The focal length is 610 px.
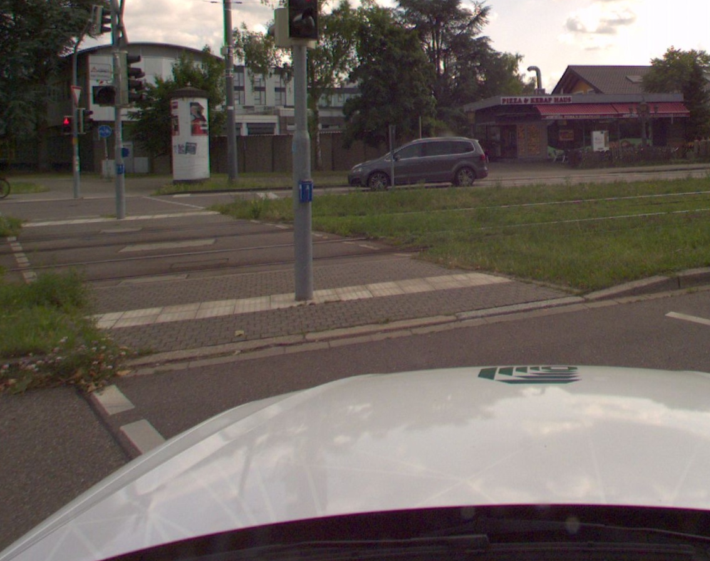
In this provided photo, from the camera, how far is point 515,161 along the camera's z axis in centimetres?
3463

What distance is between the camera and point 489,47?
57351mm

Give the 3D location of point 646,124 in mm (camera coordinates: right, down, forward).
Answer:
(18620, -9358, 35467)

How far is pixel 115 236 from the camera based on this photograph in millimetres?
12207

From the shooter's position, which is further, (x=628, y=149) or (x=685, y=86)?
(x=685, y=86)

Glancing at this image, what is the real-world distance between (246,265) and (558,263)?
396 centimetres

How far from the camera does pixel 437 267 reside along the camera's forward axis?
23.6 feet

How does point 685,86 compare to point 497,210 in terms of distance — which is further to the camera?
point 685,86

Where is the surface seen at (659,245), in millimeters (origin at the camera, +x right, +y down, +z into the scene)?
(3396, -280, 6375)

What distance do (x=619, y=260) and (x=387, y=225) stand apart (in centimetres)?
494

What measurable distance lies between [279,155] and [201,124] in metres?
11.1

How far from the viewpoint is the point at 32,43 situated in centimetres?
4423

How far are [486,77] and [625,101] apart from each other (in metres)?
26.4

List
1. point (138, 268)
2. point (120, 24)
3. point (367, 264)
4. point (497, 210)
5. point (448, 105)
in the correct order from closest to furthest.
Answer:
point (367, 264)
point (138, 268)
point (497, 210)
point (120, 24)
point (448, 105)

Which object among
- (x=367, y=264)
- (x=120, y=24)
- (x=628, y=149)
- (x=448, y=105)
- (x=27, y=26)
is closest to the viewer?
(x=367, y=264)

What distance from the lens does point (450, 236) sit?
9.13m

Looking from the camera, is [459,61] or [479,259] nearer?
[479,259]

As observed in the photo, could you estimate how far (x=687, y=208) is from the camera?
11.1m

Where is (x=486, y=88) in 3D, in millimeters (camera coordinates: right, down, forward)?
(12743, -18395, 57908)

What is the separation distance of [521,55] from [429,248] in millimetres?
69584

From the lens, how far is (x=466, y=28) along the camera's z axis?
2362 inches

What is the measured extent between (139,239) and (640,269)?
28.1ft

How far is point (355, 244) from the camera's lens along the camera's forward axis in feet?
30.7
